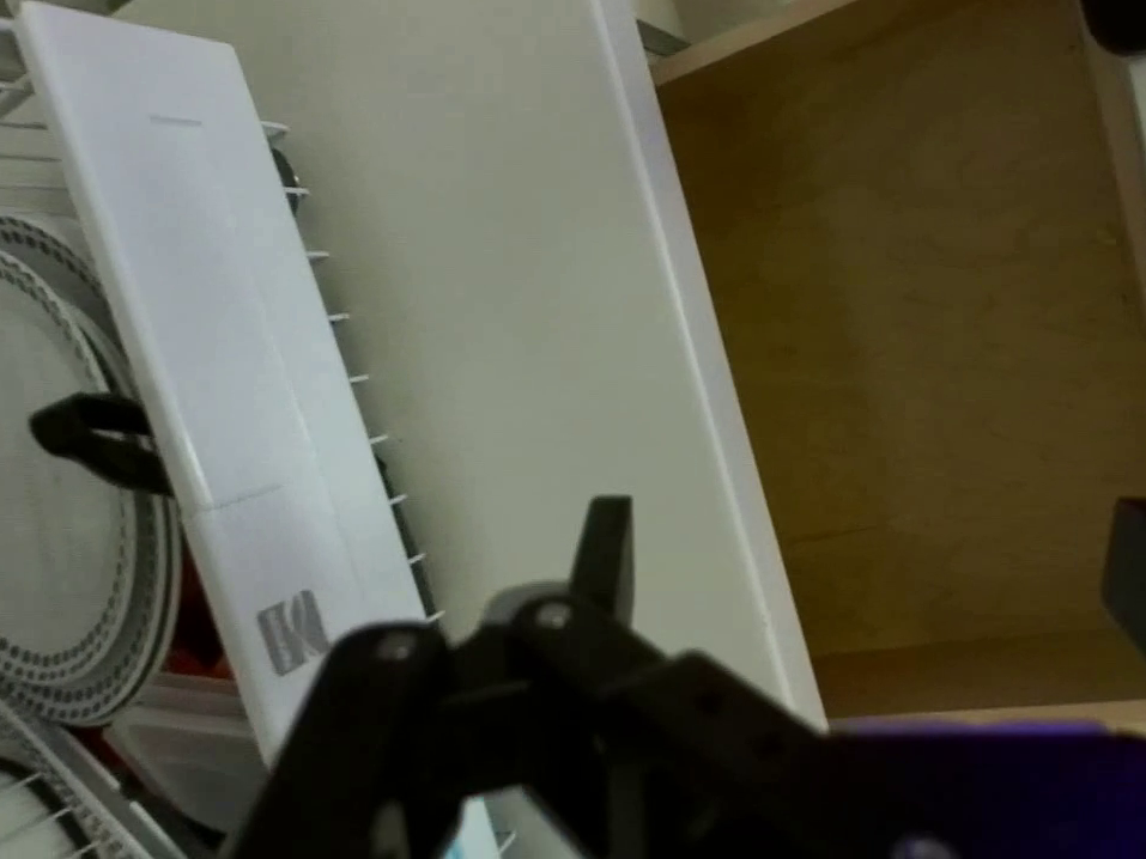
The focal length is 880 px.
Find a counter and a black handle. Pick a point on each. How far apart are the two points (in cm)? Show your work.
Counter: at (504, 261), depth ~ 45.1 cm
Black handle: at (102, 442), depth ~ 39.4 cm
Difference across the image ~ 19.1 cm
Depth difference = 45.1 - 39.4 = 5.7 cm
Straight-line distance = sqrt(difference across the image**2 + depth difference**2) = sqrt(19.1**2 + 5.7**2) = 19.9 cm
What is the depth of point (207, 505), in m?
0.38
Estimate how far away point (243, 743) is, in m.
0.49
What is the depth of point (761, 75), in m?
0.49
